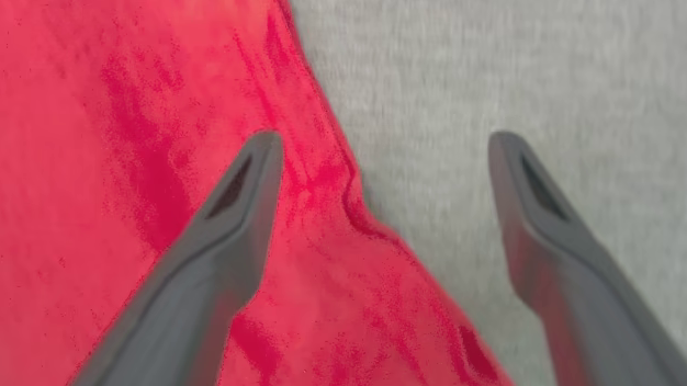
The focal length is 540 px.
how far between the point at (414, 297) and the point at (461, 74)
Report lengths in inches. 2.6 in.
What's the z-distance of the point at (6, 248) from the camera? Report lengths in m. 0.164 m.
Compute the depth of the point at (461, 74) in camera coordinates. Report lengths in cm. 15.2 cm.
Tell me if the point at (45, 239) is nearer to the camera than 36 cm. Yes.
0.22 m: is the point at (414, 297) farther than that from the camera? No.
